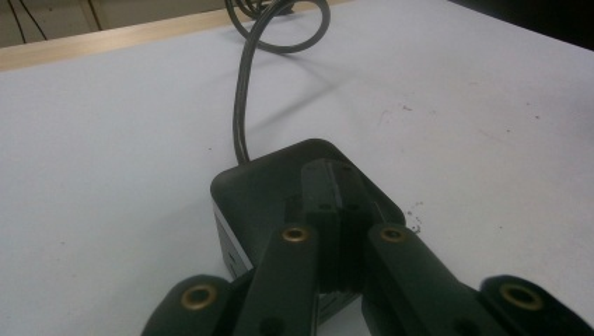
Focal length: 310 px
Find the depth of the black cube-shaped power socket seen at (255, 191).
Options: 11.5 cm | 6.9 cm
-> 11.5 cm
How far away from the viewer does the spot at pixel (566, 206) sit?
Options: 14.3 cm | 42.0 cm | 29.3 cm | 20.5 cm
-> 20.5 cm
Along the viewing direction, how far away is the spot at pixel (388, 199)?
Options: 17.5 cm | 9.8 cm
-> 9.8 cm
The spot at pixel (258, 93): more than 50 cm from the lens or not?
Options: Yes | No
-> No
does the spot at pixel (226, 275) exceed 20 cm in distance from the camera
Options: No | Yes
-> No
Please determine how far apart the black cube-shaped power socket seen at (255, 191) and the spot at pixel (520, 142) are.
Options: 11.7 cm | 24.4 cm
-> 24.4 cm
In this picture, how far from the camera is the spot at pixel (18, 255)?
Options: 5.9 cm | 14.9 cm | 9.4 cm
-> 14.9 cm
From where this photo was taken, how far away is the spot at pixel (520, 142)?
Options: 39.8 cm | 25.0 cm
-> 25.0 cm
